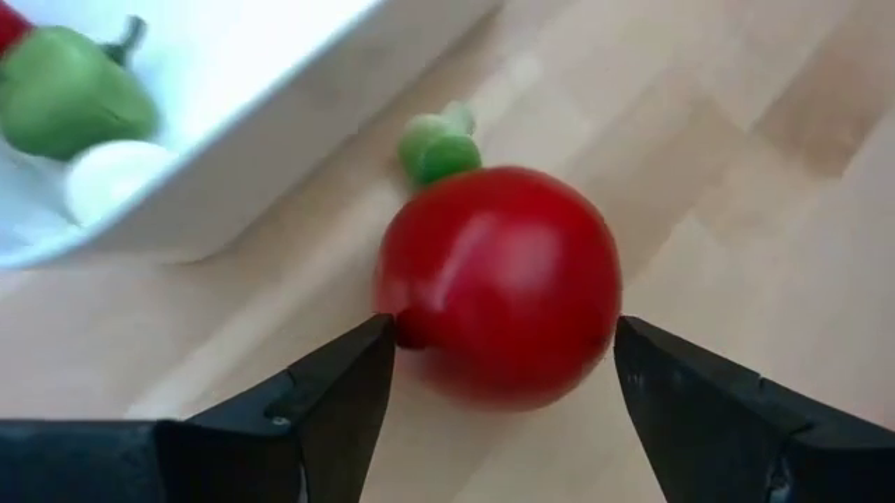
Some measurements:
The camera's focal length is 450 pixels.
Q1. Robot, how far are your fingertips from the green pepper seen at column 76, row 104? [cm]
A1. The green pepper seen at column 76, row 104 is located 12.1 centimetres from the end effector's fingertips.

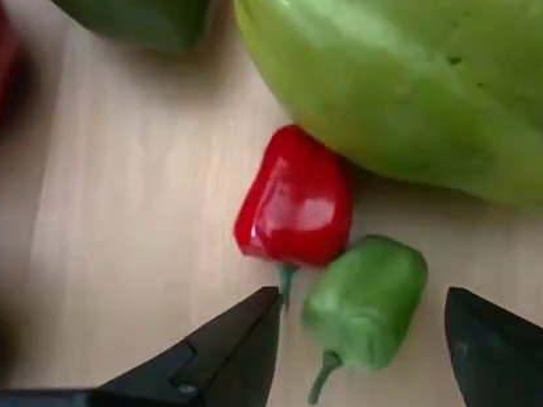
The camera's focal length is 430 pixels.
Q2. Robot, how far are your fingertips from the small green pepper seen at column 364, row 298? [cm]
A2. The small green pepper seen at column 364, row 298 is located 0.7 centimetres from the end effector's fingertips.

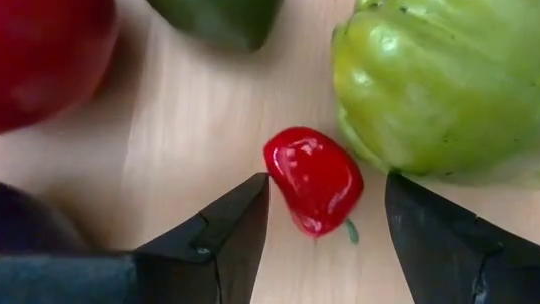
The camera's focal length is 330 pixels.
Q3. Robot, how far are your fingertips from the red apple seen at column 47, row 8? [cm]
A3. The red apple seen at column 47, row 8 is located 9.2 centimetres from the end effector's fingertips.

